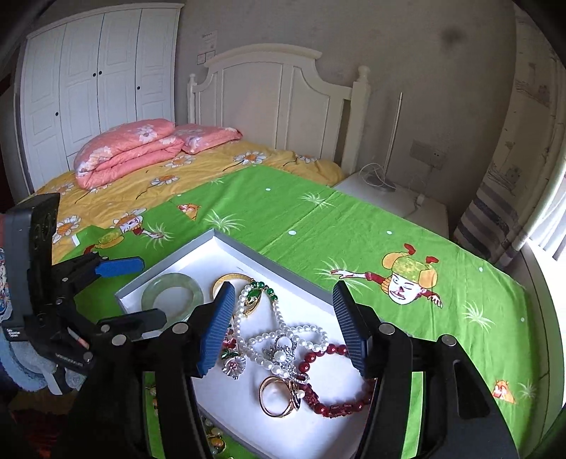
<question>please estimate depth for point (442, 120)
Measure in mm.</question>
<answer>approximately 696 millimetres</answer>
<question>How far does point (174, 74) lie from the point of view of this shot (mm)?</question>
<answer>approximately 1586 millimetres</answer>
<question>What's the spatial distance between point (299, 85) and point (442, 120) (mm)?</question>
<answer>approximately 760 millimetres</answer>
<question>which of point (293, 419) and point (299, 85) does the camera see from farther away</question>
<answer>point (299, 85)</answer>
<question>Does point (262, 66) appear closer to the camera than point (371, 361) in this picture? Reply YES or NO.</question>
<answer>NO</answer>
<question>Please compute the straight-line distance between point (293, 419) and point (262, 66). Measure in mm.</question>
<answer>approximately 1502 millimetres</answer>
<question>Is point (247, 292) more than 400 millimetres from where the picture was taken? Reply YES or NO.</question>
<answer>NO</answer>
